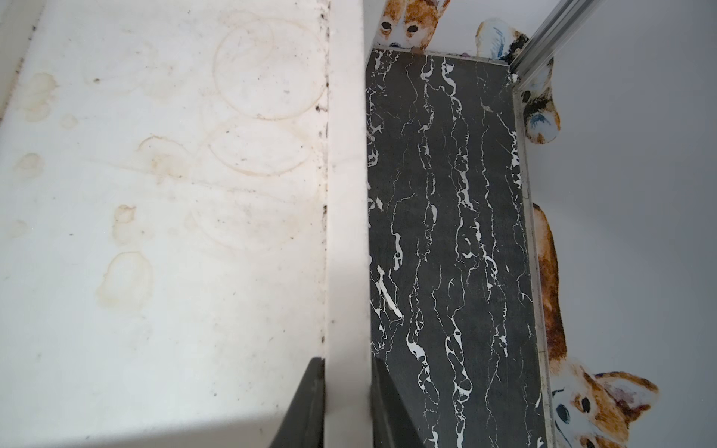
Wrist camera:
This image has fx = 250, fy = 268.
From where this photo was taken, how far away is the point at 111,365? about 0.098 m
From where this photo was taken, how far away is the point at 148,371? about 0.098 m
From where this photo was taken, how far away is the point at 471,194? about 0.412 m
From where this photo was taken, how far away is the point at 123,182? about 0.110 m
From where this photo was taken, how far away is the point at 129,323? about 0.101 m
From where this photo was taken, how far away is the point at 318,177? about 0.116 m
